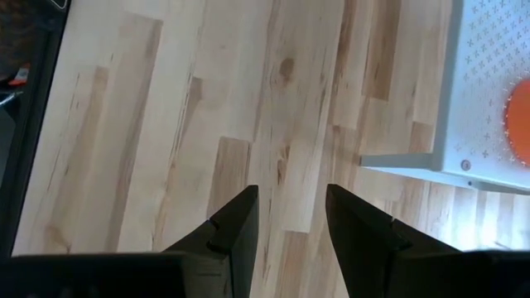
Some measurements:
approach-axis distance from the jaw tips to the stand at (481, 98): 14.7cm
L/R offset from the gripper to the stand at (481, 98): right by 18.1cm
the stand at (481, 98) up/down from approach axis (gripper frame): up by 1.4cm
